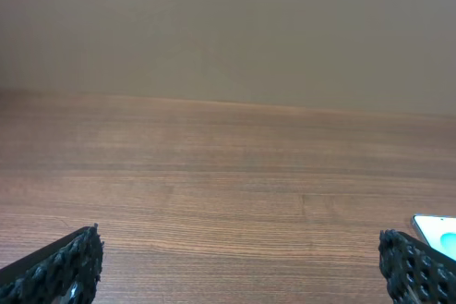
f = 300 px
L/R of the phone near column 450, row 234 w.r.t. gripper: right
the phone near column 450, row 234 forward distance from tips along the gripper's pointing direction (centimeters): 18
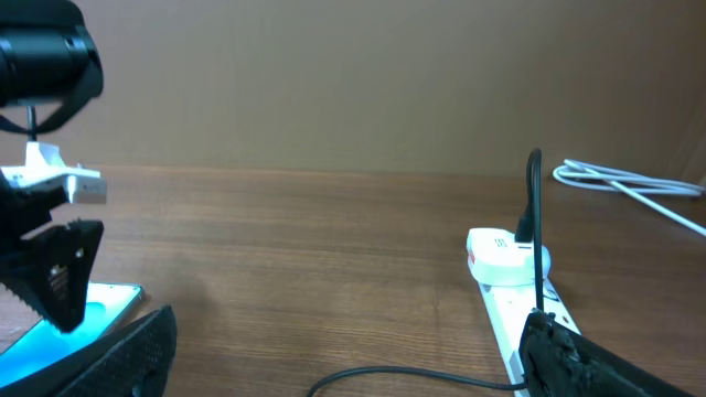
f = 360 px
L/R of the phone near column 45, row 345 w.r.t. gripper: left
the phone near column 45, row 345 forward distance from tips along the gripper's pointing direction (centimeters): 14
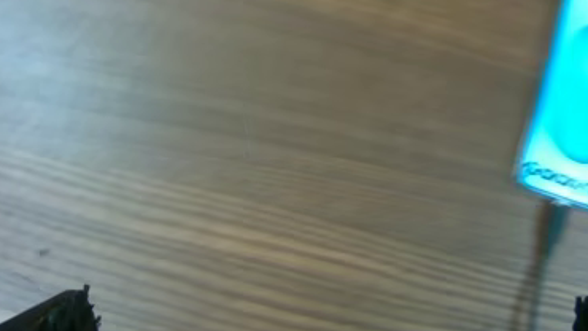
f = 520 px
L/R of the phone near column 572, row 164 w.r.t. gripper: right
the phone near column 572, row 164 forward distance from tips along the gripper's pointing direction (centimeters): 22
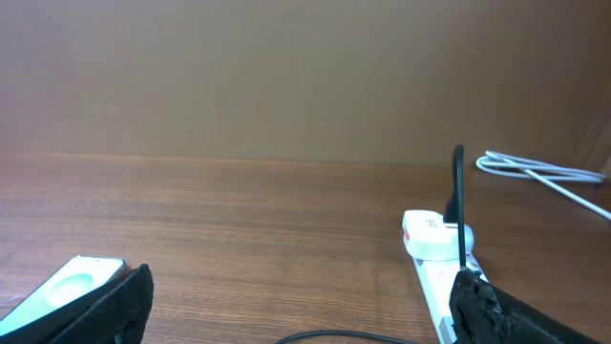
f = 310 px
L/R of the phone near column 88, row 271 w.r.t. gripper: left
the phone near column 88, row 271 forward distance from tips along the gripper's pointing direction (centimeters): 19
